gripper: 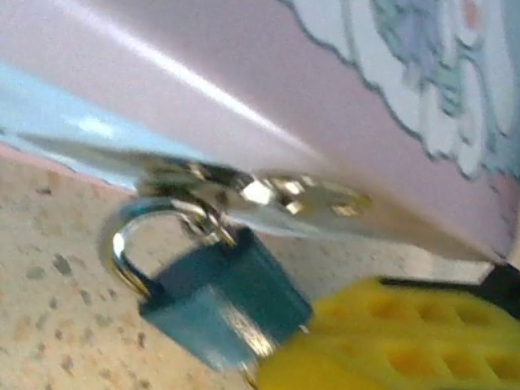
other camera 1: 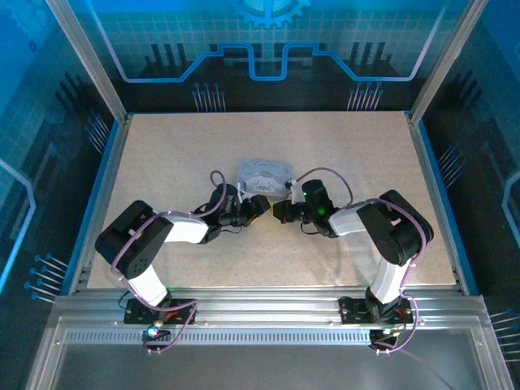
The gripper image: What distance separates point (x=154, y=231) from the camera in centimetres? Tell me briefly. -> It's about 13.2 cm away.
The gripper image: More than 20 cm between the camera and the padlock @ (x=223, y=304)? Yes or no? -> No
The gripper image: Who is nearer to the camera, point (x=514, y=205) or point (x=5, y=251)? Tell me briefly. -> Point (x=5, y=251) is closest.
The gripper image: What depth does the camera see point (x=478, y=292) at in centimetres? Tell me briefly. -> The depth is 14.2 cm.
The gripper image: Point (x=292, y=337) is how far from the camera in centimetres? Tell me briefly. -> 10.5 cm or so.
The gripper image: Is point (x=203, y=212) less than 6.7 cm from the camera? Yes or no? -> No
